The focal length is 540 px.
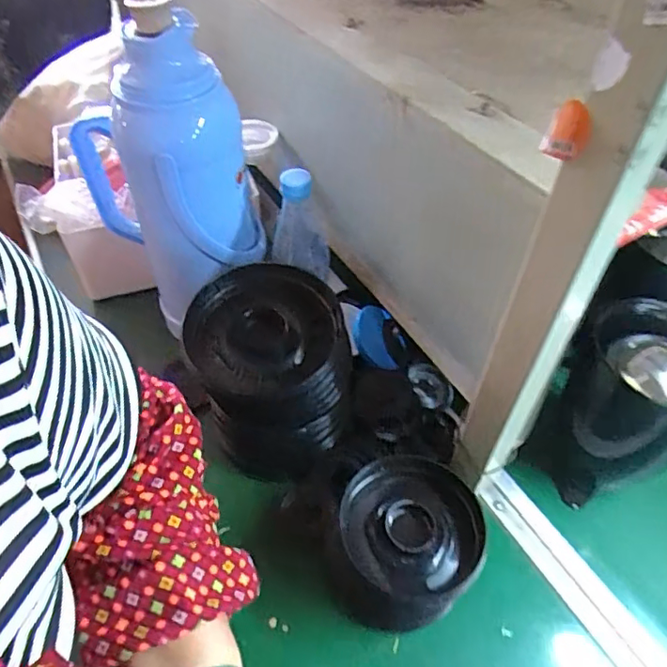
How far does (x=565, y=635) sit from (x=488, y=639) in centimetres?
6.9

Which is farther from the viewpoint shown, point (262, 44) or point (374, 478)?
point (262, 44)

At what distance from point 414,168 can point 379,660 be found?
1.503ft

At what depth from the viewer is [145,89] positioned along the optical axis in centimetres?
47.8

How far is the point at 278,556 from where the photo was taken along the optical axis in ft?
1.715

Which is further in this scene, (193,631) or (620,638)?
(620,638)

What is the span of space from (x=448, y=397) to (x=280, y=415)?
0.734ft

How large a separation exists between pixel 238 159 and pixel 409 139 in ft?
0.580

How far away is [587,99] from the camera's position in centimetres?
29.2

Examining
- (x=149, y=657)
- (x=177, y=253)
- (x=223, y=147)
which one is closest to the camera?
(x=149, y=657)

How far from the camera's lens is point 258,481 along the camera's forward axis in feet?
1.883

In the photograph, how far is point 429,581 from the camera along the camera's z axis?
0.450 metres

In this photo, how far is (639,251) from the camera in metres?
0.570

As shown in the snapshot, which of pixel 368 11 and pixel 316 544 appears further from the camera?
pixel 368 11

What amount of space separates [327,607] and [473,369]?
10.45 inches

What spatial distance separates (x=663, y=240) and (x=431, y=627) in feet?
1.578

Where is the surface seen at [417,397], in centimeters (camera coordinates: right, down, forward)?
(9.9, 7.6, 64.1)

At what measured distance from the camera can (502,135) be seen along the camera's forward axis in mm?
428

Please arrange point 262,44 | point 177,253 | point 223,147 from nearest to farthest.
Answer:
1. point 223,147
2. point 177,253
3. point 262,44

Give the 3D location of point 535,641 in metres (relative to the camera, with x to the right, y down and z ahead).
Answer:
(0.179, 0.272, 0.482)

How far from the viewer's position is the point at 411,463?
0.497 metres

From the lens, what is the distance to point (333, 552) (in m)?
0.521

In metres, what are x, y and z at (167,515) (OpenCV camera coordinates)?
(-0.113, 0.123, 0.370)
